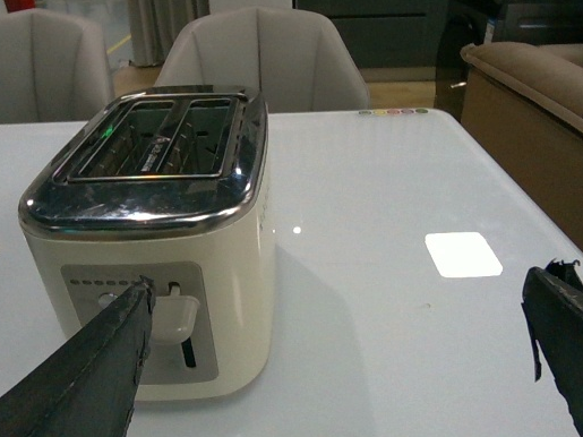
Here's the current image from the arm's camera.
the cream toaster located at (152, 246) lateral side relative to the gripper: left
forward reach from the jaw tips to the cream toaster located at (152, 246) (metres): 0.126
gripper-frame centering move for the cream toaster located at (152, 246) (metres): left by 0.083, down by 0.089
